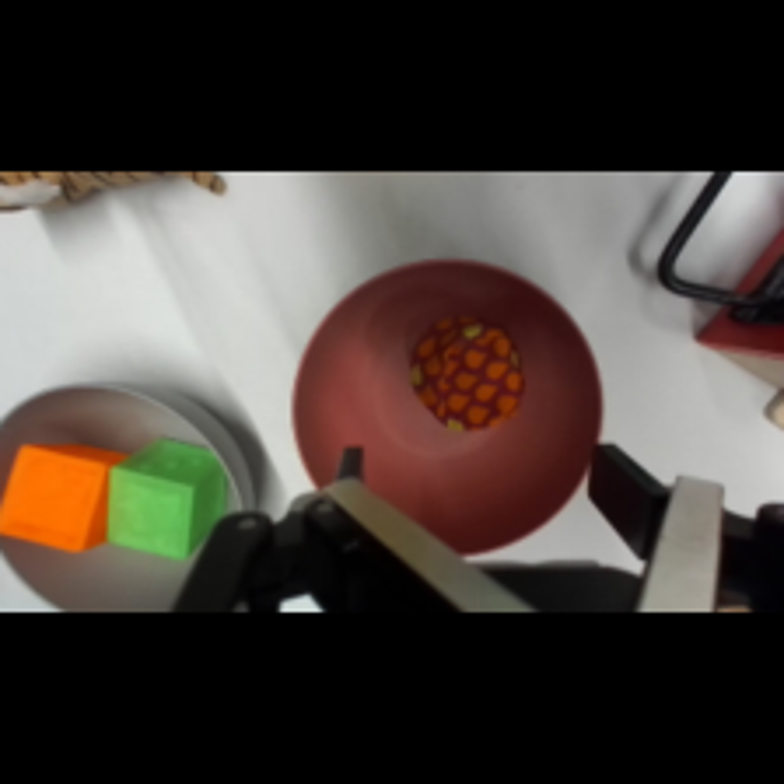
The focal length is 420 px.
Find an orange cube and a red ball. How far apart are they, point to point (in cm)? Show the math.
Orange cube: at (57, 495), depth ≈ 26.4 cm
Red ball: at (467, 372), depth ≈ 25.7 cm
Difference across the image ≈ 26.6 cm
Depth difference = 26.4 - 25.7 = 0.7 cm
Straight-line distance = sqrt(difference across the image^2 + depth difference^2) = sqrt(26.6^2 + 0.7^2) = 26.6 cm
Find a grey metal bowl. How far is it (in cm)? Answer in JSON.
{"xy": [236, 446], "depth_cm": 29.3}
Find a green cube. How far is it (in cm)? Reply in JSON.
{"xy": [162, 498], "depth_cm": 27.4}
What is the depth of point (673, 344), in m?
0.280
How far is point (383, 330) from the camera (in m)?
0.278
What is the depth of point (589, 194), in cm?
26.2
